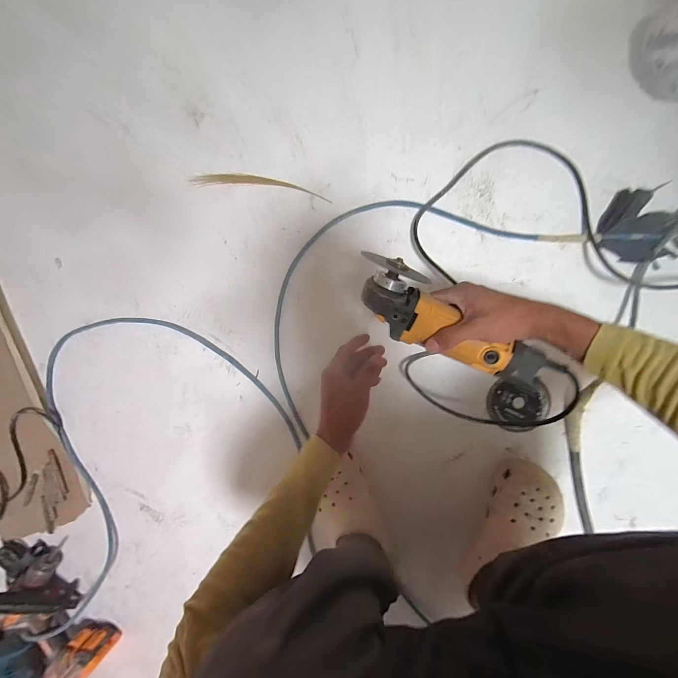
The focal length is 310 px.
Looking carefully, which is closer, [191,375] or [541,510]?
[541,510]

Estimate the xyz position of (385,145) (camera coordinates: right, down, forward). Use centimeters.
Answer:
(7.7, -31.9, 51.3)

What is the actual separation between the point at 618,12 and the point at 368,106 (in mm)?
380

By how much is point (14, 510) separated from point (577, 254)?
1.172 meters

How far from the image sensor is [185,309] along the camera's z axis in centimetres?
57.7

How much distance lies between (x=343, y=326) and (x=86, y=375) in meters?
0.512

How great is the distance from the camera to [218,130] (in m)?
0.548

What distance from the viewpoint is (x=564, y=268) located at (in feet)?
1.618

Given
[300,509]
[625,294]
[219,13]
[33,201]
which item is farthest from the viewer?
[33,201]

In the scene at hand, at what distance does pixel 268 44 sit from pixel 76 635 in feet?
3.865

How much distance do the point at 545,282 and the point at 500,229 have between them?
0.362 ft

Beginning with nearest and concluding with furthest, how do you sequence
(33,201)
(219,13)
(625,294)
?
(625,294), (219,13), (33,201)

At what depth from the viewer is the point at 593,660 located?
0.232 meters

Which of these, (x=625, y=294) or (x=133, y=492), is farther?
(x=133, y=492)

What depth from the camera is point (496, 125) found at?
48.8cm

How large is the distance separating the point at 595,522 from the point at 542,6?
32.10 inches

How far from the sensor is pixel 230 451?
1.931ft

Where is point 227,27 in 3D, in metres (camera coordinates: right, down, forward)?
(-0.191, -0.532, 0.530)

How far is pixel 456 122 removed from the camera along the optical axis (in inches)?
19.41

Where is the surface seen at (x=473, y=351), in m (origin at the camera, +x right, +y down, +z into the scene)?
(0.161, 0.015, 0.372)

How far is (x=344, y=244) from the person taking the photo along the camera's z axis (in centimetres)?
53.0

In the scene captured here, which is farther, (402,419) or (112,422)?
(112,422)

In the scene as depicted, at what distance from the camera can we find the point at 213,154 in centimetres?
55.3
